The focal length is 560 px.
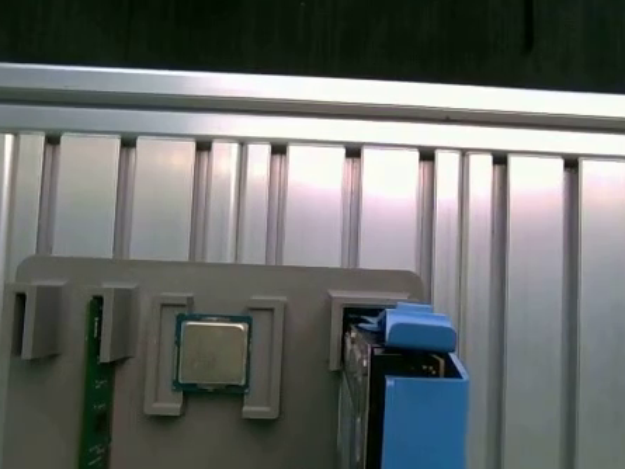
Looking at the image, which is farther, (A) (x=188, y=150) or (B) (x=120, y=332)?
(A) (x=188, y=150)

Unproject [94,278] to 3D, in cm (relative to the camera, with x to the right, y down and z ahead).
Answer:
(-10.6, 2.2, 28.1)

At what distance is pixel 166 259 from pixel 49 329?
0.062 metres

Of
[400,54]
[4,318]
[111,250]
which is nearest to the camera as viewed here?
[4,318]

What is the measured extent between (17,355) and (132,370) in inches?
1.97

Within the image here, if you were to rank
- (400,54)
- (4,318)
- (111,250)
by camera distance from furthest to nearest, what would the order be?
(400,54) → (111,250) → (4,318)

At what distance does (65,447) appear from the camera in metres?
0.274

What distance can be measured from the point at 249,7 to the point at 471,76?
472 millimetres

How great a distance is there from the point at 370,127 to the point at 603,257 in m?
0.142

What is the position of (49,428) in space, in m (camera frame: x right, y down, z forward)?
(-0.127, 0.095, 0.275)

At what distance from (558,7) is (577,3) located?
1.74 inches

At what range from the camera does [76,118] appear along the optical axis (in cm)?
29.9

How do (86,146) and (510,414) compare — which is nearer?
(510,414)

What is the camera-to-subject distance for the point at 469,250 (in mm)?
285

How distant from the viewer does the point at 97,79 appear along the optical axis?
30.0 centimetres

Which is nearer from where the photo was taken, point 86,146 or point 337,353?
point 337,353

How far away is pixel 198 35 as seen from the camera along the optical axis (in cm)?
115.6

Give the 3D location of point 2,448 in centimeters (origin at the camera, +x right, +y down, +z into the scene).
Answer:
(-15.3, 10.6, 28.2)

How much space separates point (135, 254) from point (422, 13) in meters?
1.023

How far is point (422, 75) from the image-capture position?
3.705 ft

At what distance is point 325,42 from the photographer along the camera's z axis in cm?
114.4

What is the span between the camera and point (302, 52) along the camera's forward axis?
3.751ft

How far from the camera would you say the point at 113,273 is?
28.2 cm
